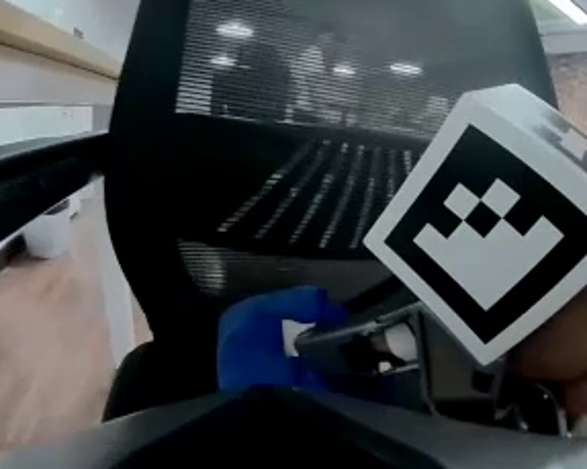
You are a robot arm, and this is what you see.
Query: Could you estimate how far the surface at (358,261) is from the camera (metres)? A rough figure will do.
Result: approx. 0.31 metres
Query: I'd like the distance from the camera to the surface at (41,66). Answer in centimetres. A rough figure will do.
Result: approx. 24 centimetres
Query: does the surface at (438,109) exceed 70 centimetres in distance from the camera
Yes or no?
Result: no
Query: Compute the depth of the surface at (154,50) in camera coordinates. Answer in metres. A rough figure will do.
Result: approx. 0.20 metres
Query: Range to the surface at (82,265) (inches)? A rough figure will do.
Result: approx. 48 inches
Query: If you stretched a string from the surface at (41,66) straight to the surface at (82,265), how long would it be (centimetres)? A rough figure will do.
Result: approx. 124 centimetres
